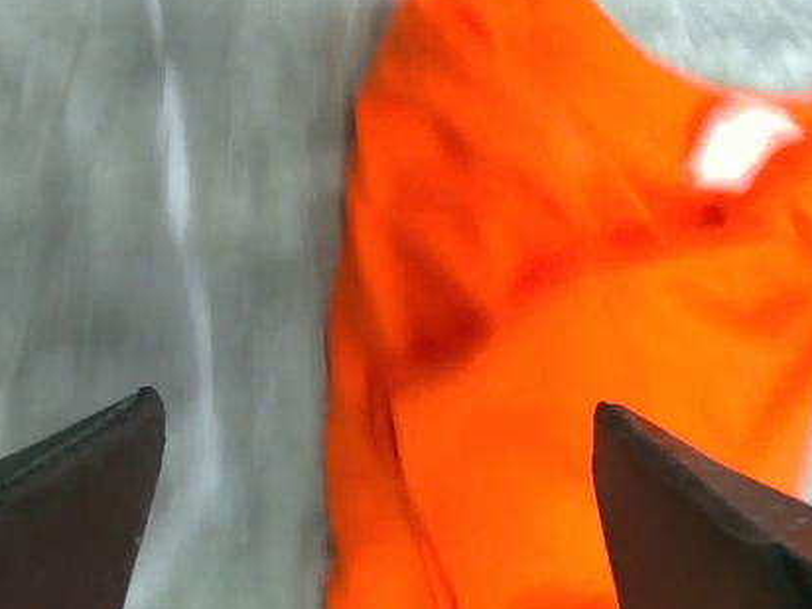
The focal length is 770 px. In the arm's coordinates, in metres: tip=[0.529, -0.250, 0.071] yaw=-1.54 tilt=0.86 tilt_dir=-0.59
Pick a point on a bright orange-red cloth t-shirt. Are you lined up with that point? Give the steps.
Bright orange-red cloth t-shirt: at (541, 269)
Going straight down, the gripper lands at: (267, 357)
Gap right in the picture ~ 0.074 m
Gap up in the picture ~ 0.019 m
Picture right, in the arm's axes = (cos(yaw), sin(yaw)) = (cos(-1.54), sin(-1.54)) = (0.031, -1.000)
Picture up, in the arm's axes = (-sin(yaw), cos(yaw)) = (1.000, 0.031)
Move = gap right * picture right + gap up * picture up = 0.074 * (0.031, -1.000) + 0.019 * (1.000, 0.031) = (0.021, -0.073) m
New position = tip + move = (0.529, -0.250) + (0.021, -0.073) = (0.550, -0.323) m
Length of the move = sqrt(0.021**2 + (-0.073)**2) = 0.076 m
Lined up (within 0.02 m)? 0.076 >= 0.02, so no
